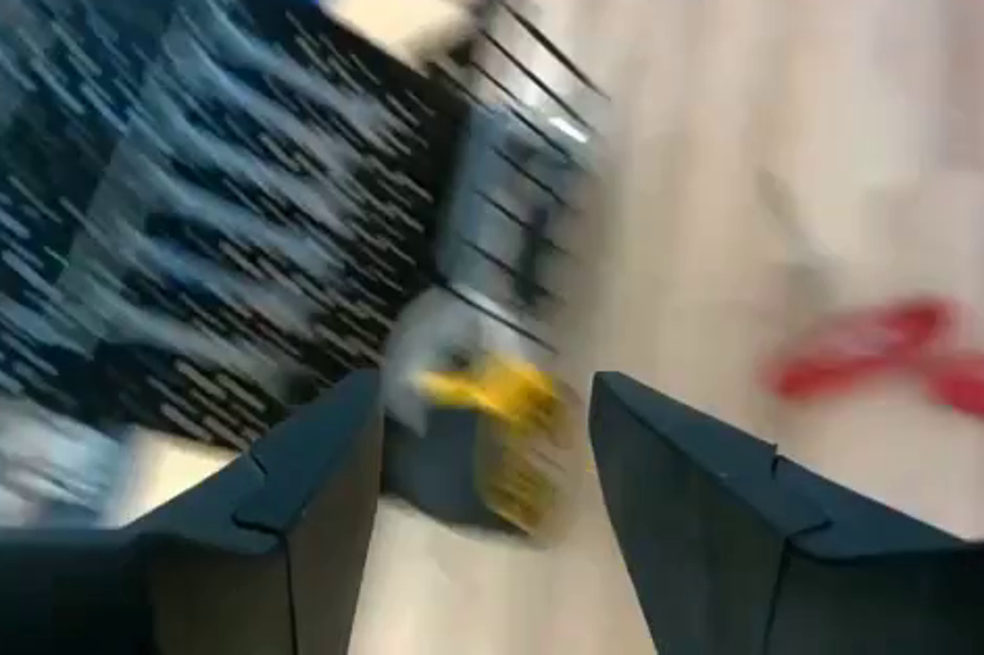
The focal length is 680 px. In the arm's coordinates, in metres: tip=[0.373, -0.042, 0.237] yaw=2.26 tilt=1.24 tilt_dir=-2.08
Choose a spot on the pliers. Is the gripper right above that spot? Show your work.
Pliers: pixel (914, 326)
Where the gripper would land: below the picture
Offset right in the picture ≈ 0.041 m
Offset up in the picture ≈ 0.108 m
Picture right, in the arm's axes = (cos(yaw), sin(yaw)) = (cos(2.26), sin(2.26)) = (-0.636, 0.772)
Picture up, in the arm's axes = (-sin(yaw), cos(yaw)) = (-0.772, -0.636)
Move = offset right × picture right + offset up × picture up = 0.041 × (-0.636, 0.772) + 0.108 × (-0.772, -0.636) = (-0.109, -0.037) m
Target = tip + move = (0.373, -0.042) + (-0.109, -0.037) = (0.264, -0.079) m
Length of the move = √((-0.109)² + (-0.037)²) = 0.115 m
Lined up (within 0.02 m)? 0.115 ≥ 0.02, so no
